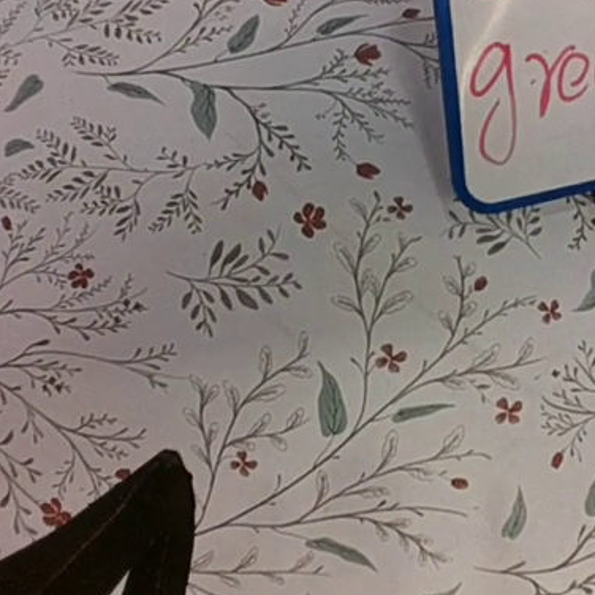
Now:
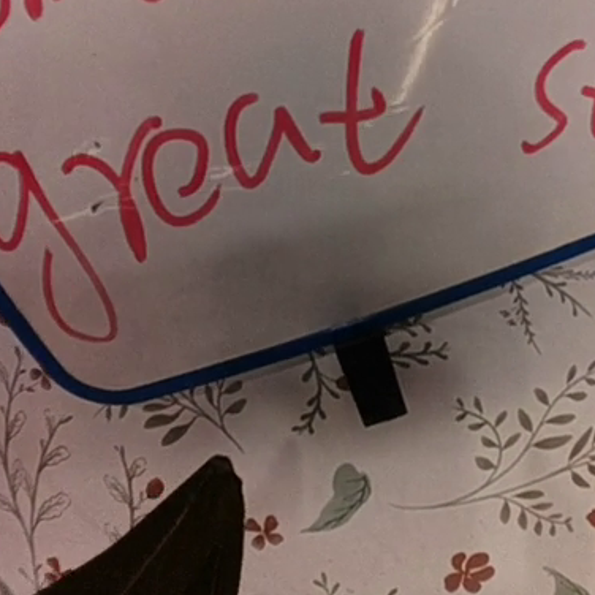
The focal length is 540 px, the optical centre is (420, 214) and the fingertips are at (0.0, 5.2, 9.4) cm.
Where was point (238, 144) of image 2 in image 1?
out of view
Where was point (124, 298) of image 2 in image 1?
[522, 138]
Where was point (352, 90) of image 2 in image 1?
out of view
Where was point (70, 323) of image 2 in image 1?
[486, 149]
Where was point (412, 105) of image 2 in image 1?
out of view
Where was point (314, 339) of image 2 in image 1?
out of view
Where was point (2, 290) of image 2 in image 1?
[459, 122]
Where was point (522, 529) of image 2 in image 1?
out of view
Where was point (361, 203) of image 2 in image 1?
out of view
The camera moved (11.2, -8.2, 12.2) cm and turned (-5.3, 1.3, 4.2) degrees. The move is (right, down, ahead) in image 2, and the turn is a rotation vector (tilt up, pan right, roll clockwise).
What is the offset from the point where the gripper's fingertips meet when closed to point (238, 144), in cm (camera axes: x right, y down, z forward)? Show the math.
Match in image 1: out of view, so can't triangulate
Depth by eye ≈ 11.0 cm
Right of the camera ≈ -3.9 cm
Down from the camera ≈ -1.5 cm
Offset = (right, down, depth) - fingertips = (-3.9, -1.5, 11.0) - (0.0, 5.2, 9.4) = (-3.9, -6.7, 1.6) cm
Between the fingers? no
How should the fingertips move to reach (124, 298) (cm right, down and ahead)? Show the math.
Match in image 1: (522, 138)
Lens distortion: too large to triangulate
Depth by eye ≈ 11.9 cm
Right of the camera ≈ -7.3 cm
Down from the camera ≈ 2.1 cm
Offset = (right, down, depth) - fingertips = (-7.3, 2.1, 11.9) - (0.0, 5.2, 9.4) = (-7.3, -3.1, 2.5) cm
Between the fingers? no
